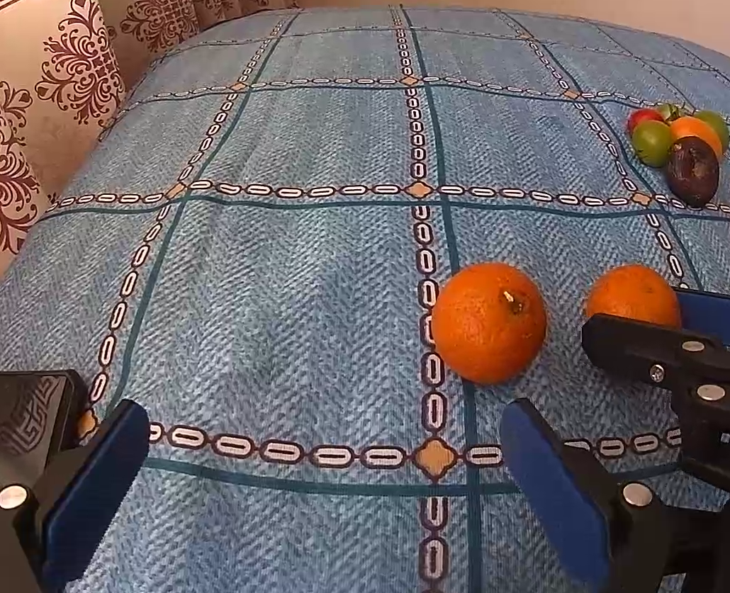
Prompt: How far back from the lens is pixel [492, 512]?
(A) 11.5 centimetres (B) 18.1 centimetres
Response: (A)

Prompt: For this image, determine the depth of pixel [503, 139].
(A) 8.1 centimetres (B) 13.7 centimetres (C) 23.4 centimetres
Response: (C)

Prompt: Pixel [355, 118] is how far from the camera?
(A) 37.2 centimetres (B) 25.7 centimetres
Response: (B)

Prompt: Estimate, in the real 3D scene, the distance from pixel [188, 481] to pixel [492, 512].
(A) 9.4 centimetres (B) 4.6 centimetres
Response: (A)

Prompt: Tell which is farther away: pixel [428, 197] or pixel [57, 95].
(A) pixel [428, 197] (B) pixel [57, 95]
Response: (B)

Prompt: Nearer to camera: pixel [188, 481], or pixel [239, 190]?
(A) pixel [188, 481] (B) pixel [239, 190]
Response: (A)

Prompt: If I drew a straight line from pixel [239, 190] to pixel [355, 118], how long would it be?
(A) 2.5 centimetres (B) 4.8 centimetres (C) 9.4 centimetres (D) 18.4 centimetres
Response: (C)

Prompt: Measure the straight-line distance from pixel [57, 95] to pixel [428, 197].
(A) 54.2 centimetres (B) 35.4 centimetres (C) 23.1 centimetres (D) 83.1 centimetres
Response: (B)

